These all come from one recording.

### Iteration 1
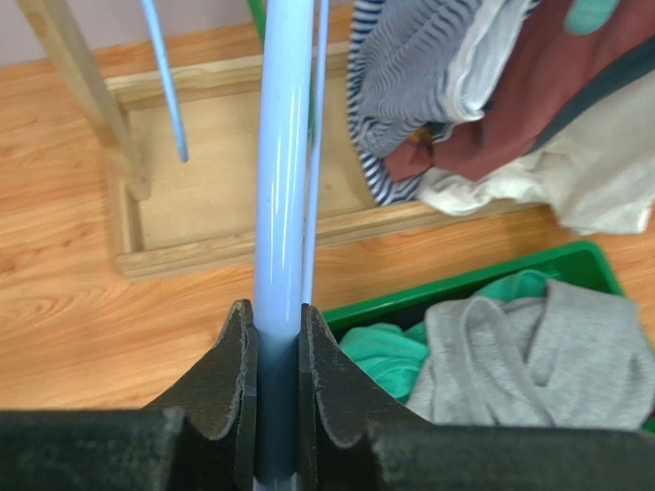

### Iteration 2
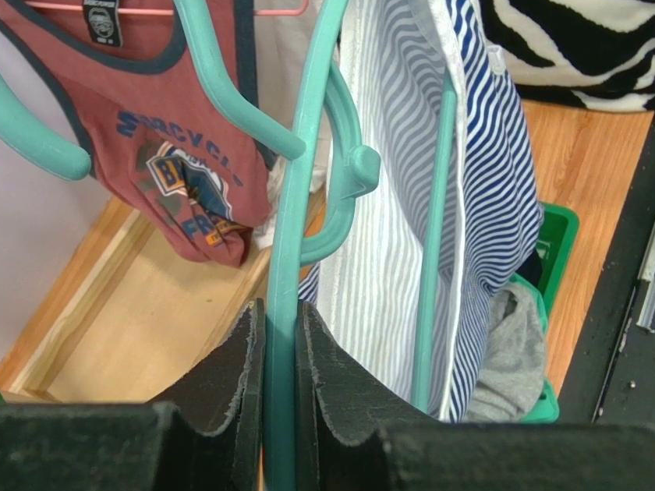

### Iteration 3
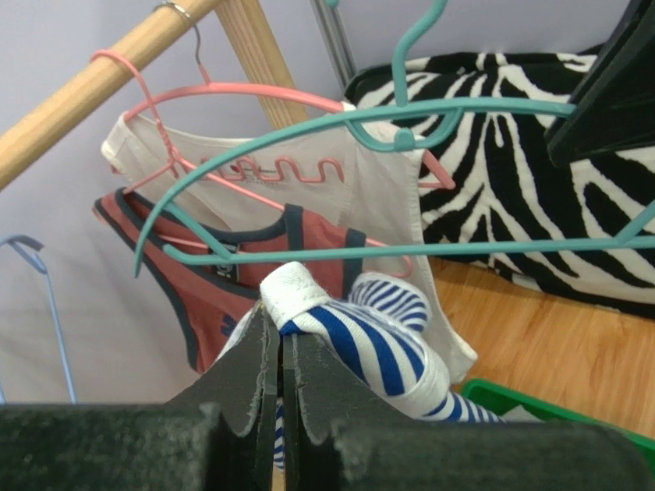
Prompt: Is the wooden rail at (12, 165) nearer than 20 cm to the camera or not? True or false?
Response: False.

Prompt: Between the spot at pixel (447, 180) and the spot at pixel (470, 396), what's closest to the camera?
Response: The spot at pixel (447, 180).

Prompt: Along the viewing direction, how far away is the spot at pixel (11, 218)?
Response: 55.8 cm.

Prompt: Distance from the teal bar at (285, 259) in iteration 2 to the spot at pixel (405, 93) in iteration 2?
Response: 12.8 cm.

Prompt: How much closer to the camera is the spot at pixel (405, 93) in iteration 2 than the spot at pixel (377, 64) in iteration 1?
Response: 19.6 cm.

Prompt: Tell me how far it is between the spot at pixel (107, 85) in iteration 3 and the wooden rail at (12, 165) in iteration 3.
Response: 9.5 cm.

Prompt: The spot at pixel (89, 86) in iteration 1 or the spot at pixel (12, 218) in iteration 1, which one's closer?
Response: The spot at pixel (89, 86) in iteration 1.

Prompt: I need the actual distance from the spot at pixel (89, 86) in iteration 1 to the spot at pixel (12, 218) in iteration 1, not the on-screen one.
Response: 25.6 cm.

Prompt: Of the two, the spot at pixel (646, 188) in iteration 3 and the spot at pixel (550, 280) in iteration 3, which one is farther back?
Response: The spot at pixel (550, 280) in iteration 3.

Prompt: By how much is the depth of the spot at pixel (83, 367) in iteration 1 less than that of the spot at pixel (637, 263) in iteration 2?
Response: 10.1 cm.

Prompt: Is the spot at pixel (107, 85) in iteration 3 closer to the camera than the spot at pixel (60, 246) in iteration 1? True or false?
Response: True.

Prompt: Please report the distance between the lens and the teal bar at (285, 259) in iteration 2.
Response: 13.1 cm.

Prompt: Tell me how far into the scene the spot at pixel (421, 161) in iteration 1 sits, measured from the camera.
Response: 52.9 cm.

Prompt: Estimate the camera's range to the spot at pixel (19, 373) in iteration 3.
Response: 60.2 cm.

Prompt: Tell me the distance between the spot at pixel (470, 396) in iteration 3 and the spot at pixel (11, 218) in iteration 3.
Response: 59.8 cm.

